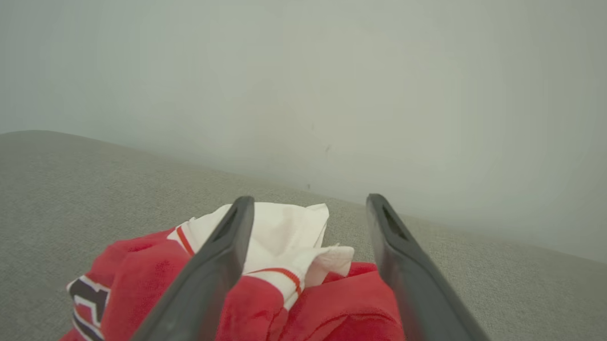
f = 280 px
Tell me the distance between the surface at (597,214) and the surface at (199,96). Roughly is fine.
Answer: 721 mm.
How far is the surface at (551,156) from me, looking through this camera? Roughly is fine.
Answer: 396 mm.
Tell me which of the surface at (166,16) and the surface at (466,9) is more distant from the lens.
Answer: The surface at (166,16).
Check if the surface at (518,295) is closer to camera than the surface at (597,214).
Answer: Yes.
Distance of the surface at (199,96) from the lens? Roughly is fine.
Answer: 554 mm.
